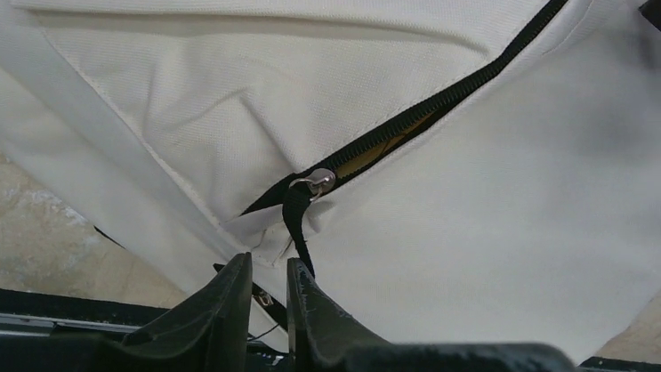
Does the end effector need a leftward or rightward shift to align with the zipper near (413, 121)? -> right
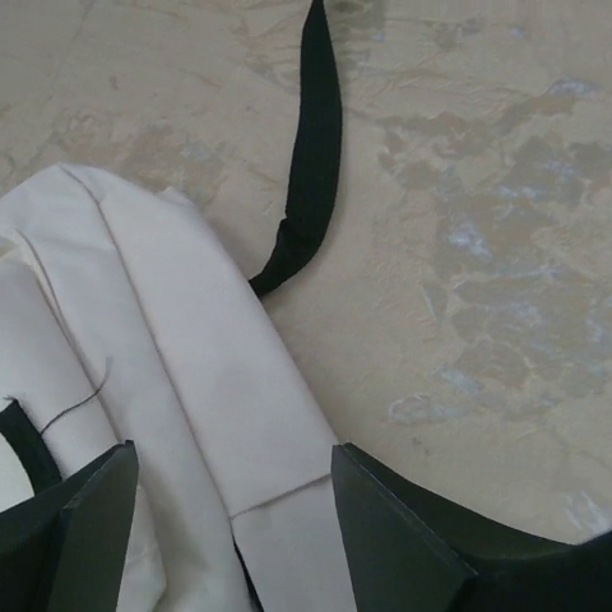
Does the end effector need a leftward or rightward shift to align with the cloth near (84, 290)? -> left
